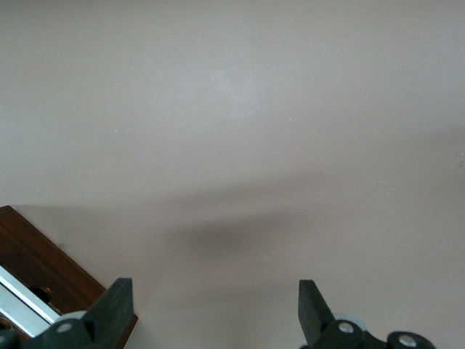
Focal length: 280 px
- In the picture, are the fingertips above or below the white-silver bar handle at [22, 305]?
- The fingertips appear above the white-silver bar handle at [22, 305] in the picture.
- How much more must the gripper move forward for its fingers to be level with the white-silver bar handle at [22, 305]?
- Close to 24.1 cm.
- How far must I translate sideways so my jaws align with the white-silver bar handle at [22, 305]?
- I'd say 31.1 cm to the left.
